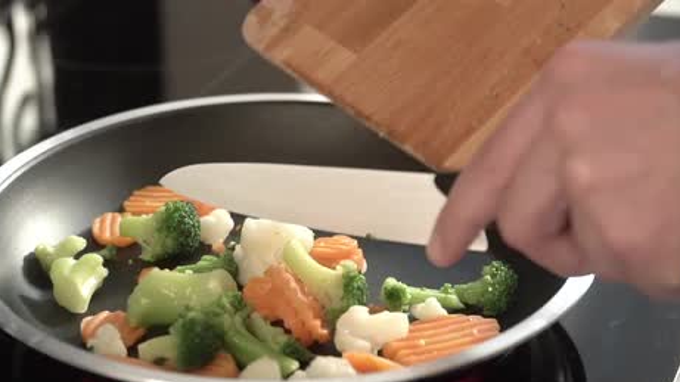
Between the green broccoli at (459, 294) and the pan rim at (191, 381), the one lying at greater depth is the green broccoli.
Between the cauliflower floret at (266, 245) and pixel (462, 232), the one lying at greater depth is the cauliflower floret at (266, 245).
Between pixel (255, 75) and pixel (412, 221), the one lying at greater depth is pixel (255, 75).
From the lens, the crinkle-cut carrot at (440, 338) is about 0.686 m away.
